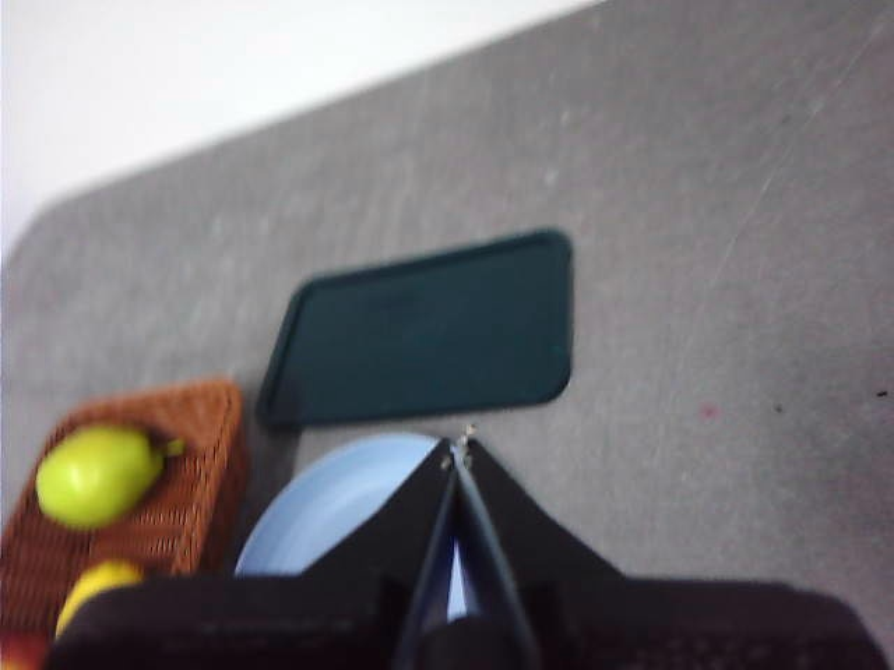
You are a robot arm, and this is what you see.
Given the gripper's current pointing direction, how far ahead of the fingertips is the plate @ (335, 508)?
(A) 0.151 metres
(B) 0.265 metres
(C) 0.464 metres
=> B
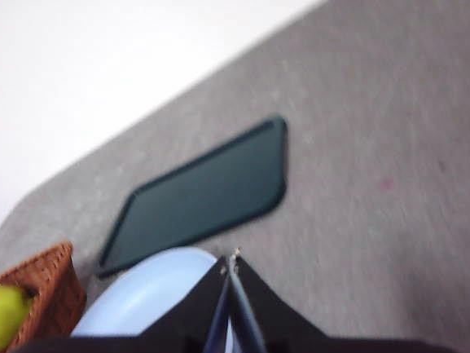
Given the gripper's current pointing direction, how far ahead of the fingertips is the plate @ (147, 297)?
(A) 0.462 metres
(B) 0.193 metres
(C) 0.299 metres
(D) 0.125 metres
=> B
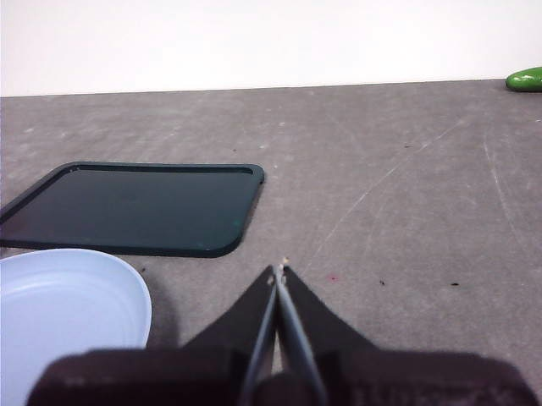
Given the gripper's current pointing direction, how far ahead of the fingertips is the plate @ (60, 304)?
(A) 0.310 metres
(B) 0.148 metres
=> B
